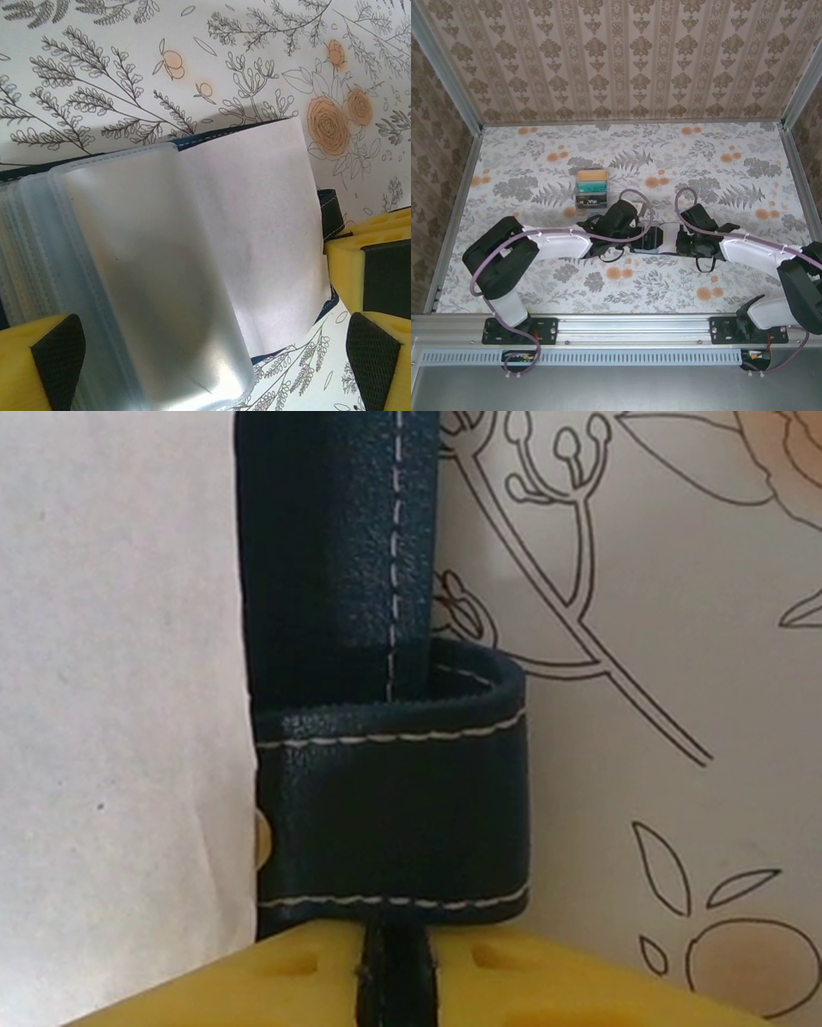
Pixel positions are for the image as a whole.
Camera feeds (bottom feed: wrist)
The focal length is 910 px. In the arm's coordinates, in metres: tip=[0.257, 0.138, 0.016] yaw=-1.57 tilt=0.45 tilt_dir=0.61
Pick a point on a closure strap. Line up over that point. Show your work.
Closure strap: pixel (390, 807)
Where the gripper would land: (395, 954)
Offset right in the picture: about 0.002 m
Offset up in the picture: about 0.019 m
Picture right, in the arm's axes = (cos(yaw), sin(yaw)) = (cos(-1.57), sin(-1.57)) = (0.001, -1.000)
Picture up, in the arm's axes = (-sin(yaw), cos(yaw)) = (1.000, 0.001)
Move = offset right * picture right + offset up * picture up = 0.002 * (0.001, -1.000) + 0.019 * (1.000, 0.001) = (0.019, -0.002) m
New position = tip + move = (0.257, 0.138) + (0.019, -0.002) = (0.276, 0.136) m
Distance to move = sqrt(0.019^2 + (-0.002)^2) = 0.019 m
Lined up before the move (within 0.02 m)? 0.019 < 0.02, so yes
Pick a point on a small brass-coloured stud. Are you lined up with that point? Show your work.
Small brass-coloured stud: pixel (262, 843)
Where the gripper would land: (395, 954)
Offset right in the picture: about -0.009 m
Offset up in the picture: about 0.016 m
Picture right, in the arm's axes = (cos(yaw), sin(yaw)) = (cos(-1.57), sin(-1.57)) = (0.001, -1.000)
Picture up, in the arm's axes = (-sin(yaw), cos(yaw)) = (1.000, 0.001)
Move = offset right * picture right + offset up * picture up = -0.009 * (0.001, -1.000) + 0.016 * (1.000, 0.001) = (0.016, 0.009) m
New position = tip + move = (0.257, 0.138) + (0.016, 0.009) = (0.273, 0.147) m
Distance to move = sqrt(0.016^2 + 0.009^2) = 0.018 m
Lined up (within 0.02 m)? 0.018 < 0.02, so yes
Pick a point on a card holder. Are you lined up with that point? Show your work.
Card holder: pixel (331, 426)
Where the gripper would land: (395, 954)
Offset right in the picture: about -0.004 m
Offset up in the picture: about 0.054 m
Picture right, in the arm's axes = (cos(yaw), sin(yaw)) = (cos(-1.57), sin(-1.57)) = (0.001, -1.000)
Picture up, in the arm's axes = (-sin(yaw), cos(yaw)) = (1.000, 0.001)
Move = offset right * picture right + offset up * picture up = -0.004 * (0.001, -1.000) + 0.054 * (1.000, 0.001) = (0.054, 0.004) m
New position = tip + move = (0.257, 0.138) + (0.054, 0.004) = (0.311, 0.142) m
Distance to move = sqrt(0.054^2 + 0.004^2) = 0.054 m
Lined up (within 0.02 m)? 0.054 >= 0.02, so no
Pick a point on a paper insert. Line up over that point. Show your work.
Paper insert: pixel (30, 633)
Where the gripper would land: (395, 954)
Offset right in the picture: about -0.032 m
Offset up in the picture: about 0.034 m
Picture right, in the arm's axes = (cos(yaw), sin(yaw)) = (cos(-1.57), sin(-1.57)) = (0.001, -1.000)
Picture up, in the arm's axes = (-sin(yaw), cos(yaw)) = (1.000, 0.001)
Move = offset right * picture right + offset up * picture up = -0.032 * (0.001, -1.000) + 0.034 * (1.000, 0.001) = (0.034, 0.032) m
New position = tip + move = (0.257, 0.138) + (0.034, 0.032) = (0.291, 0.170) m
Distance to move = sqrt(0.034^2 + 0.032^2) = 0.047 m
Lined up before the move (within 0.02 m)? 0.047 >= 0.02, so no
